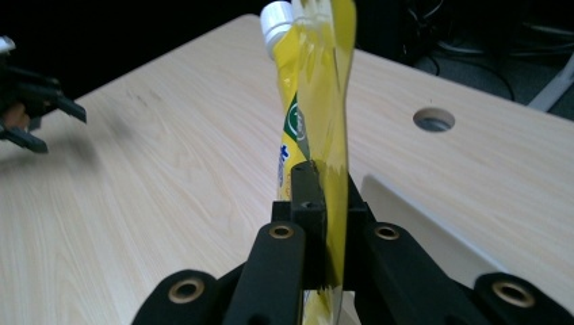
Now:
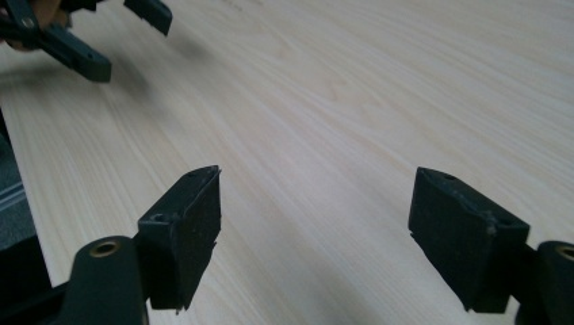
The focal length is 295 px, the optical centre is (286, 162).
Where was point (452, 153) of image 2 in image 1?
[226, 195]
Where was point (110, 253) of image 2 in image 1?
on the gripper
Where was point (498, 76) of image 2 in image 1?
[278, 141]
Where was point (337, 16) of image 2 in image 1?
[202, 105]
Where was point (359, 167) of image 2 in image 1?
[172, 208]
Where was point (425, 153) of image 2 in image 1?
[211, 196]
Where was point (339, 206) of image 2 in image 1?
[152, 232]
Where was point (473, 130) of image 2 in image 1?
[245, 179]
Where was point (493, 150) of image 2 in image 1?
[250, 191]
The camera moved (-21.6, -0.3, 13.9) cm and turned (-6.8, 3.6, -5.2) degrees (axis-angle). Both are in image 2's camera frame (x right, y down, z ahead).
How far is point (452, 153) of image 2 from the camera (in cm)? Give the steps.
In image 1: (226, 195)
Lens distortion: small
With the camera's turn undone = (226, 195) rotated by (6.8, -3.6, 5.2) degrees = (206, 154)
Disparity in x = 206 - 452 = -246 px
Pixels from centre = 206 - 286 = -80 px
Depth = (focal length × move right - pixels from centre × move ahead) / disparity = (295 × (-21.6) - (-80) × 13.9) / (-246) = (-6372 - (-1112)) / (-246) = -5260 / (-246) = 21.4 cm
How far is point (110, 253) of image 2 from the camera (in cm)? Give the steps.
In image 1: it moves with the camera, so can't triangulate
Depth by eye ≈ 6.1 cm
